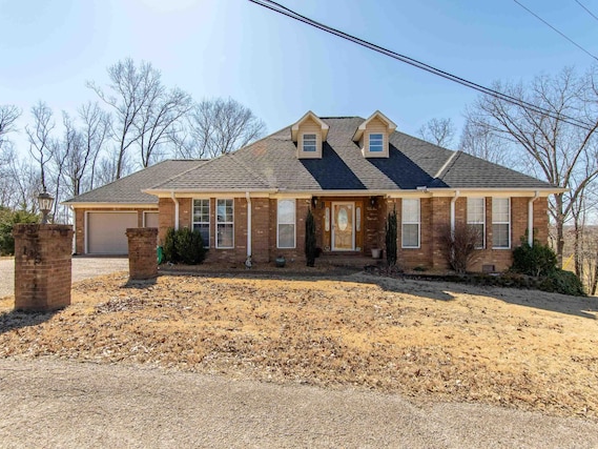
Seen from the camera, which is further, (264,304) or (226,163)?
(226,163)

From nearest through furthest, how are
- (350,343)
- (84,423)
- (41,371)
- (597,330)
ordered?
(84,423) → (41,371) → (350,343) → (597,330)

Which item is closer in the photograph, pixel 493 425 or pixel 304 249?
pixel 493 425

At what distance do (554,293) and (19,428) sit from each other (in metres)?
12.4

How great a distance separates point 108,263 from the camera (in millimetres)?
12602

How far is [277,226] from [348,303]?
6.02 m

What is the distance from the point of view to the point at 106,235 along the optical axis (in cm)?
1653

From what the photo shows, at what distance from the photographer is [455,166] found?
12.7 m

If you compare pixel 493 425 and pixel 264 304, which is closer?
pixel 493 425

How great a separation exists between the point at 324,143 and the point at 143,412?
13860 mm

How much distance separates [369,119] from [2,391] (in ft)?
45.2

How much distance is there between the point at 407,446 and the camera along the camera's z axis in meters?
2.39

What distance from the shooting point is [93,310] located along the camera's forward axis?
5623mm

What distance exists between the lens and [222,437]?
2.42 meters

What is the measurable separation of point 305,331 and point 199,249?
302 inches

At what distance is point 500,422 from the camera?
270 centimetres

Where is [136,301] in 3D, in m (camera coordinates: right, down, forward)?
(-3.28, 1.54, 6.46)

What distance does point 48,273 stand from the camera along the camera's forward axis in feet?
18.2

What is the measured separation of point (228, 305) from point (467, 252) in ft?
28.1

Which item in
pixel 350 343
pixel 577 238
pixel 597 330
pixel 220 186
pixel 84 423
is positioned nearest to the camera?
pixel 84 423

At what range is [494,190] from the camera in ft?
37.5

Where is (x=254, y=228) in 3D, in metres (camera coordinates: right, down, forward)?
(-1.65, 0.15, 12.03)

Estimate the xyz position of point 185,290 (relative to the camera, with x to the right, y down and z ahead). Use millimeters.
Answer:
(-2713, 1579, 7684)
